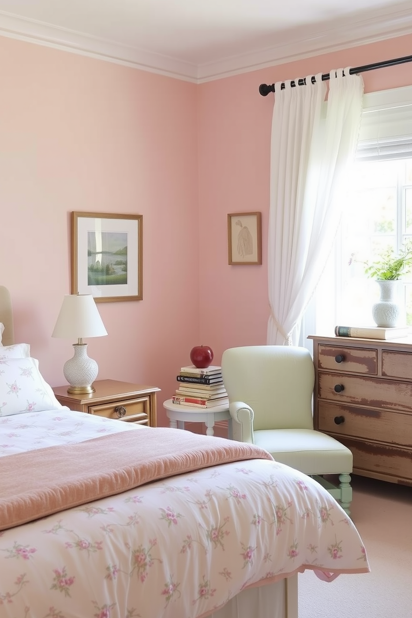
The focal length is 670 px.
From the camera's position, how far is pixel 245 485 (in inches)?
86.7

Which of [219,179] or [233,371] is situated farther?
[219,179]

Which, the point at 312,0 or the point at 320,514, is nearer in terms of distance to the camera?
the point at 320,514

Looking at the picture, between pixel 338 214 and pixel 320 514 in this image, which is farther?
pixel 338 214

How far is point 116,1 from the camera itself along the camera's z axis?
372 cm

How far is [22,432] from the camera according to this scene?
110 inches

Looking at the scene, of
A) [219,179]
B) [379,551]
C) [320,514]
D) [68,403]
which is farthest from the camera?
[219,179]

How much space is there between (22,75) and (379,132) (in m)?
2.18

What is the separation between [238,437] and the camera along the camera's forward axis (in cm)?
366

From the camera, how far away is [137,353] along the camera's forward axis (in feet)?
15.5

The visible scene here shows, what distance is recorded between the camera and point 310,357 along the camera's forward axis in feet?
13.4

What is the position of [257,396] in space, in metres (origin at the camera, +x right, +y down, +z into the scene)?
(0.31, 0.52, 3.99)

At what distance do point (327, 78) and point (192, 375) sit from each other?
6.77ft

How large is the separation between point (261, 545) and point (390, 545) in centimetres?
145

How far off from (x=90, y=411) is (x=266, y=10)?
2.52 meters

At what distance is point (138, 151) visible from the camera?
184 inches

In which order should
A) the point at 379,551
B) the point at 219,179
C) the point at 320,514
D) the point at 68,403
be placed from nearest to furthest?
the point at 320,514, the point at 379,551, the point at 68,403, the point at 219,179

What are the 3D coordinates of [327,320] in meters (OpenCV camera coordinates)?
(0.82, 0.08, 4.51)

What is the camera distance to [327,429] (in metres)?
4.13

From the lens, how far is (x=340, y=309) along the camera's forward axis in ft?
14.7

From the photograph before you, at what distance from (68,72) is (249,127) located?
1308 millimetres

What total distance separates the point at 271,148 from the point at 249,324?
48.9 inches

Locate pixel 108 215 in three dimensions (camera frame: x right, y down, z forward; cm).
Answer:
(-65, -63, 446)
